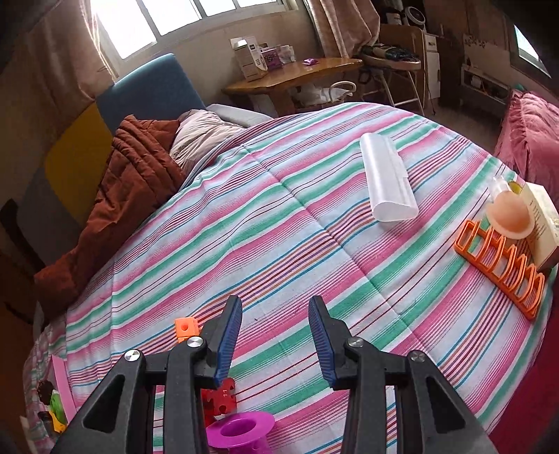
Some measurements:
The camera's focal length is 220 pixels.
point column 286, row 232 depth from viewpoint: 25 centimetres
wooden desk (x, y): column 290, row 79
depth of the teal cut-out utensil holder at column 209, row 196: not in this picture
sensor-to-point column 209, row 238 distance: 28 centimetres
